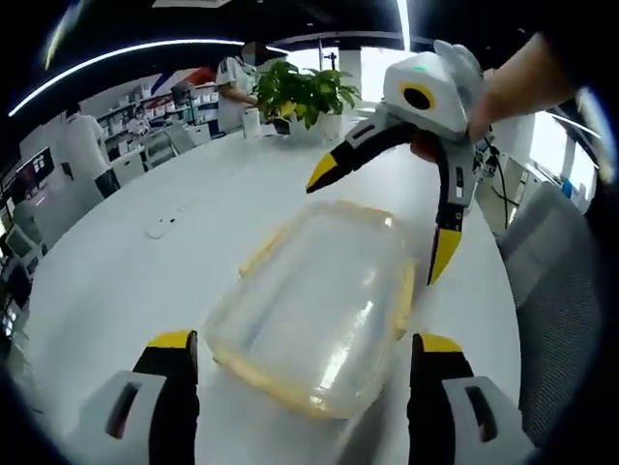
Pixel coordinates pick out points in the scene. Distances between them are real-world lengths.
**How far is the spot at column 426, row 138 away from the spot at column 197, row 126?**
3.428m

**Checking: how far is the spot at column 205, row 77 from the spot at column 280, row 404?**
6.106m

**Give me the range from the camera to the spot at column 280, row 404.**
0.125m

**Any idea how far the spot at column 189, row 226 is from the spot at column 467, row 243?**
0.480m

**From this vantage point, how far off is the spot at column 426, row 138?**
0.170m

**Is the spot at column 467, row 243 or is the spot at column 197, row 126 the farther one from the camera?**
The spot at column 197, row 126

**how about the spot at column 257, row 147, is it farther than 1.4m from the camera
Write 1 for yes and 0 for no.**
0

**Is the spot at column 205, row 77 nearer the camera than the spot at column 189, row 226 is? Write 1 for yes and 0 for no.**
0

